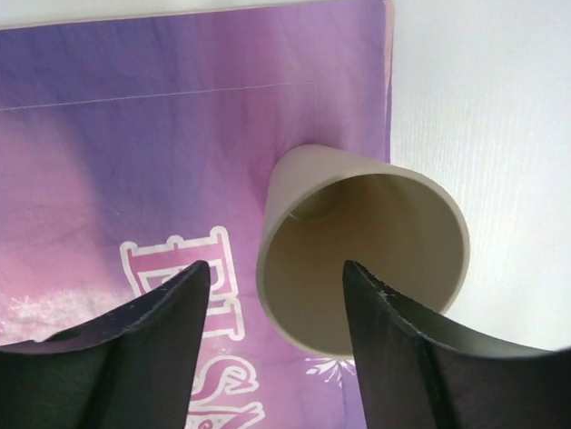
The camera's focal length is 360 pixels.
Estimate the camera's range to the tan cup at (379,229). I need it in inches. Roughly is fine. Approximately 8 inches.
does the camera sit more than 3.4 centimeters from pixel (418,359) Yes.
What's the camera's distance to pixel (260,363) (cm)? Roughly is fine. The camera is 31 centimeters from pixel (260,363).
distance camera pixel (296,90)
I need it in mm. The camera is 234 millimeters from pixel (296,90).
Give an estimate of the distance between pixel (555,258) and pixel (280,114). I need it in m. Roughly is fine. It comes to 0.27 meters.
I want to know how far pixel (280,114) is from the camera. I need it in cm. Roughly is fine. It's 24 centimeters away.
